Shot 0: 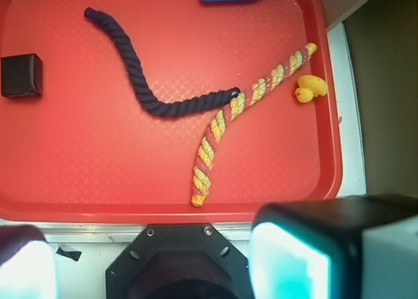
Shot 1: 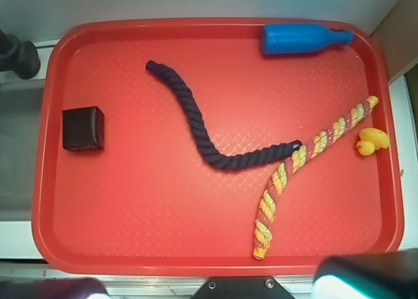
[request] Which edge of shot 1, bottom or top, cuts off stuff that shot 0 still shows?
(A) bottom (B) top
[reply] A
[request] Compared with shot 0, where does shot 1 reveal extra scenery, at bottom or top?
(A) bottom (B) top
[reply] B
